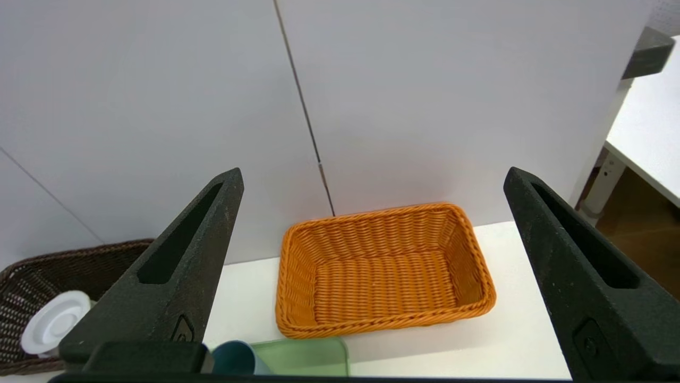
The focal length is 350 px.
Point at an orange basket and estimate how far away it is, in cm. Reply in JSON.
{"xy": [383, 270], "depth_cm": 59.3}
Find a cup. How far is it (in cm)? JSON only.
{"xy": [237, 359], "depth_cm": 44.8}
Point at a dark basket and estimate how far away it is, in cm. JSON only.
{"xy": [86, 270], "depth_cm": 61.4}
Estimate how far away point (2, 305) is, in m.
0.577
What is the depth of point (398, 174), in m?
0.531
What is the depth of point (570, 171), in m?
0.552
